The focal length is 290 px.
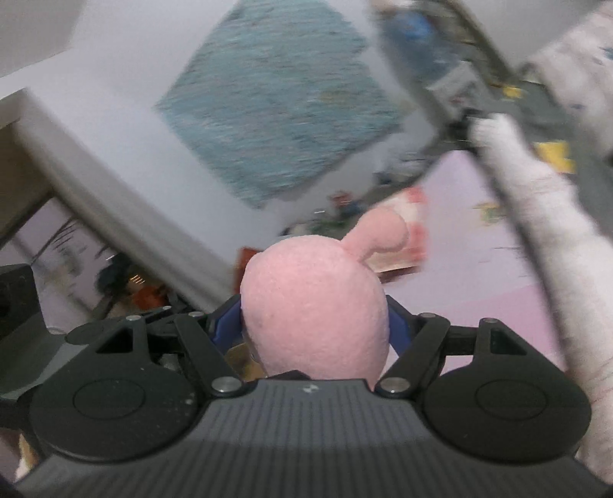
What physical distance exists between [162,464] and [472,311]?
15.52 inches

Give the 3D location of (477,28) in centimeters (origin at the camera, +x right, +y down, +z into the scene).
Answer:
(89.8, -115.9, 103.0)

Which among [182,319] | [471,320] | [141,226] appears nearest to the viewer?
[182,319]

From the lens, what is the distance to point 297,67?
133.6 cm

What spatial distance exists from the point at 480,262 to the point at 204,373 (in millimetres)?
415

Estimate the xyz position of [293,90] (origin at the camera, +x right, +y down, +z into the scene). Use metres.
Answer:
(-0.099, -0.823, 1.404)

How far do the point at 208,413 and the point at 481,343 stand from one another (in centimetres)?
7.5

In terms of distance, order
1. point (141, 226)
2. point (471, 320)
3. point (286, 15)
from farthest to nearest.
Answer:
point (141, 226), point (286, 15), point (471, 320)

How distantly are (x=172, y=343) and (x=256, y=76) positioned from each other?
162.2 cm

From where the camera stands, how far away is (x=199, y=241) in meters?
1.858

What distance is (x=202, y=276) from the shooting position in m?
1.846

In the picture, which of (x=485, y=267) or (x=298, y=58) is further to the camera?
(x=298, y=58)

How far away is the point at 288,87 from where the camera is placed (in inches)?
55.02

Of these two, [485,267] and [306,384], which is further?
[485,267]

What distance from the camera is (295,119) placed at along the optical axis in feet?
4.885

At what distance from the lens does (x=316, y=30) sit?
4.003 ft

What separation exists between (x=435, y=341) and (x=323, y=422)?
4.2 centimetres

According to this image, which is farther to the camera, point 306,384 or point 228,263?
point 228,263

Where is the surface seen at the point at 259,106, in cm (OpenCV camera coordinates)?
(-29.2, -75.4, 145.9)

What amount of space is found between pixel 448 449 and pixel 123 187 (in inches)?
83.04

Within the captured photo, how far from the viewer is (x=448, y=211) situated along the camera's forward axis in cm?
49.7

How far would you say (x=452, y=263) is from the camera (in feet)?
1.381

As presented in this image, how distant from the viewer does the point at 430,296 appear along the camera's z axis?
421mm
